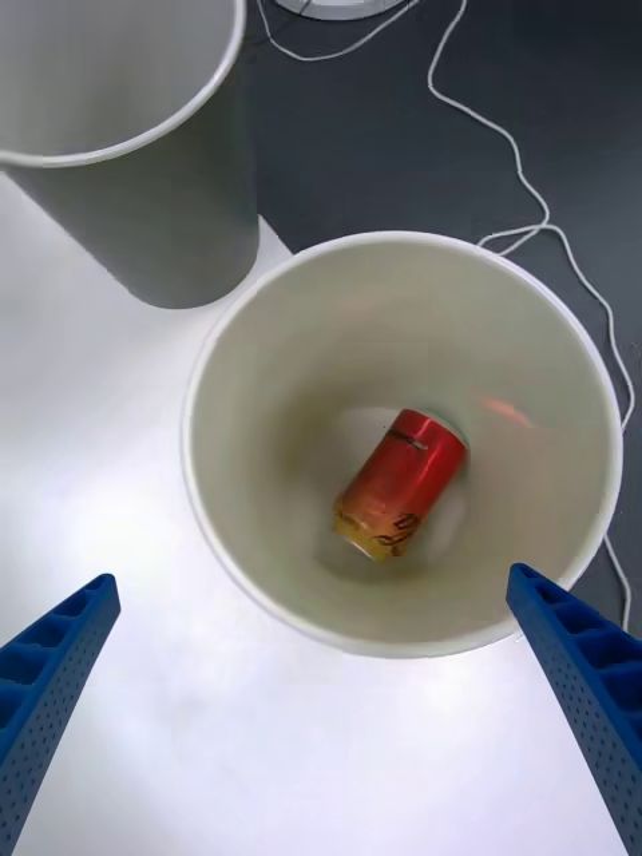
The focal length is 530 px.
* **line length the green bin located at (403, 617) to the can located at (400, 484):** 0.141 m
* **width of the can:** 0.063 m
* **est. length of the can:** 0.117 m
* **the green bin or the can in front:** the green bin
